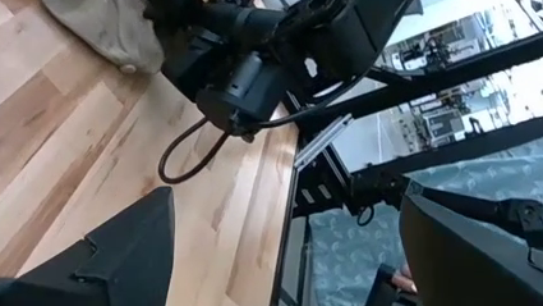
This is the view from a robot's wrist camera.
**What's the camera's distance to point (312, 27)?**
About 348 mm.

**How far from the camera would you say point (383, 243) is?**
About 2691 mm.

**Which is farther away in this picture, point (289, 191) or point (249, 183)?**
Point (289, 191).

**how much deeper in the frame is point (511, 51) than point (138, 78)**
About 226 mm.

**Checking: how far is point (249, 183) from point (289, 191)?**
About 137 mm.

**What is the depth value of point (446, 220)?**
About 89 mm.

